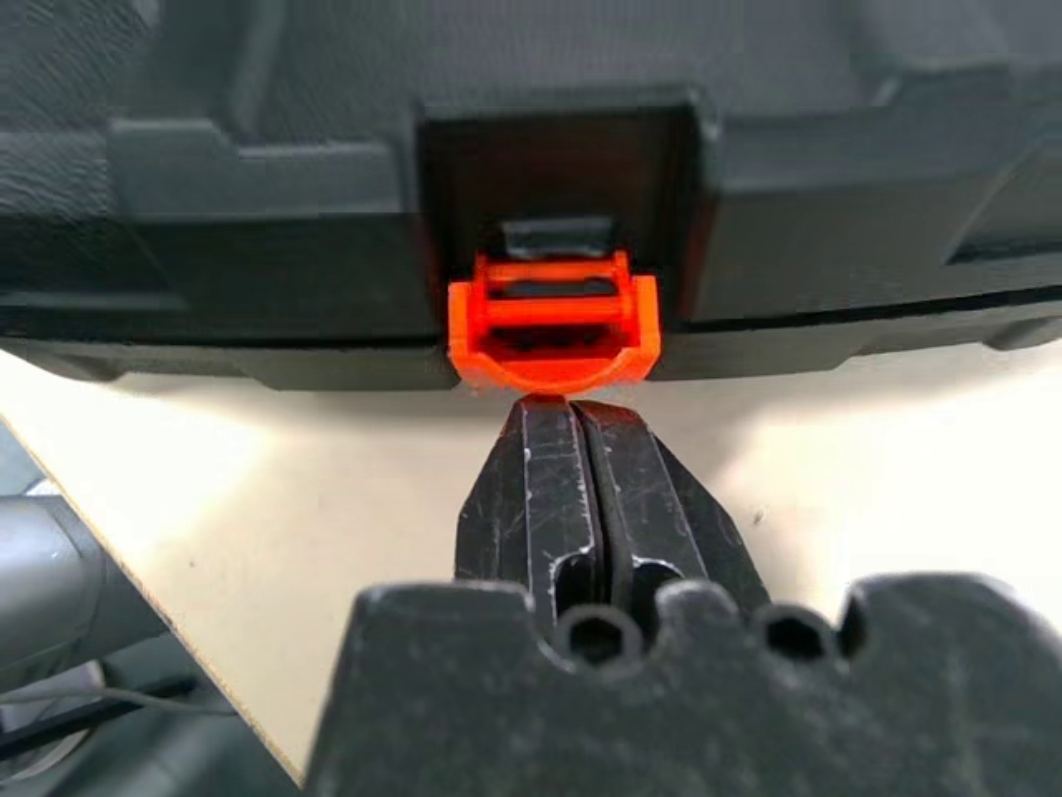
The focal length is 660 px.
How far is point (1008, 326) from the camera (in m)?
0.117
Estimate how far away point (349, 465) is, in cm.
13.2
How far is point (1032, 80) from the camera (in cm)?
7.7
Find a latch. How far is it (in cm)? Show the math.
Location: (555, 324)
Endpoints: (449, 328), (660, 321)
Size in the image = sqrt((660 - 449)^2 + (328 - 321)^2) = 211 px
Physical size ≈ 2.7 cm
Depth = focal length * physical size / size in the image = 660 * 2.7 / 211 = 8.4 cm
